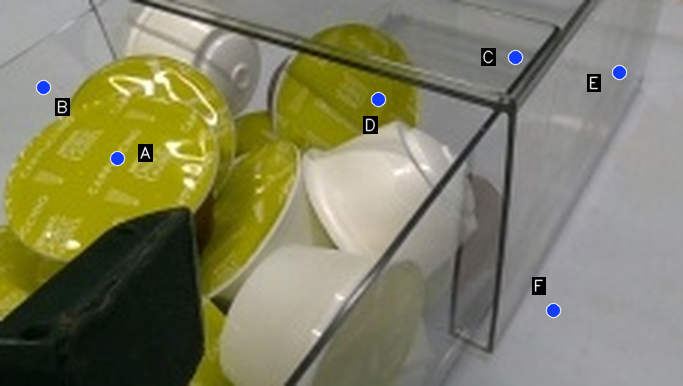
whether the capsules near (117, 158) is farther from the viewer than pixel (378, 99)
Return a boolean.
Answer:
false
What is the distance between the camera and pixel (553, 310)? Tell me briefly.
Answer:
From where the picture was taken, pixel (553, 310) is about 23.7 centimeters away.
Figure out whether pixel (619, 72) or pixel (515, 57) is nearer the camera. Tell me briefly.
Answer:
Between pixel (619, 72) and pixel (515, 57), the nearer to the camera turns out to be pixel (515, 57).
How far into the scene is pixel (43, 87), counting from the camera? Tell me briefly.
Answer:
The z-distance from the camera to pixel (43, 87) is 21.6 centimeters.
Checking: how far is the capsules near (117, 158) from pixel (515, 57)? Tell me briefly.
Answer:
The actual distance between the capsules near (117, 158) and pixel (515, 57) is close to 11.3 centimeters.
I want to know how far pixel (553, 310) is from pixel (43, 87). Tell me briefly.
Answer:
The distance of pixel (553, 310) from pixel (43, 87) is about 19.3 centimeters.
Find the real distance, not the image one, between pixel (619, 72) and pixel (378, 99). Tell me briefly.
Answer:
A string stretched from pixel (619, 72) to pixel (378, 99) would measure 11.4 centimeters.
